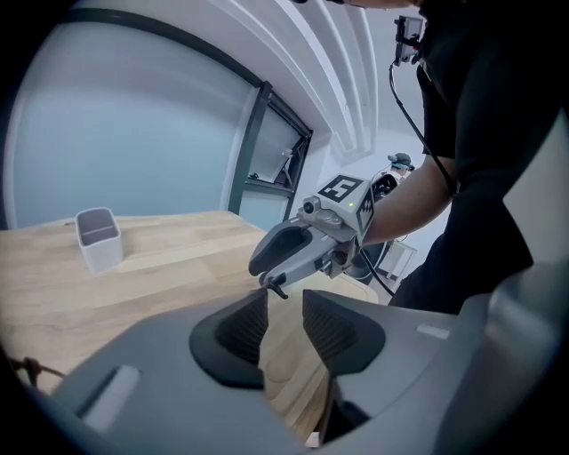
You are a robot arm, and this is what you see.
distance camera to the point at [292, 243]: 21.3 cm
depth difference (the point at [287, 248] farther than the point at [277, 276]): 7.5 cm
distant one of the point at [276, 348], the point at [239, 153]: the point at [239, 153]
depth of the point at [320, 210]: 19.4 cm
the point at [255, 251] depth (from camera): 18.4 cm
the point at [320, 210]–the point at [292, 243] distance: 6.9 cm
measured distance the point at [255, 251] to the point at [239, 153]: 110.9 cm
